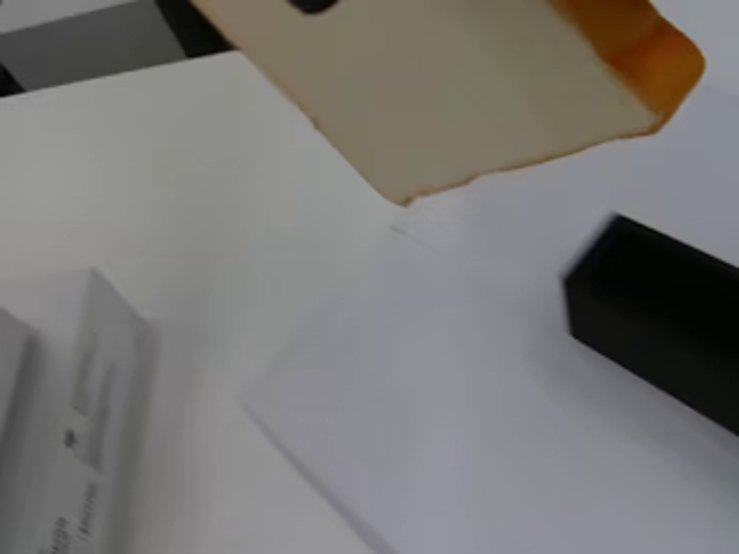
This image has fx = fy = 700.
depth at point [356, 442] = 358 millimeters
point [643, 467] distance to camera = 315 millimeters
point [259, 354] distance from lens = 405 millimeters
point [518, 370] depth (from camera) = 355 millimeters
distance from camera to point [125, 61] = 1275 millimeters
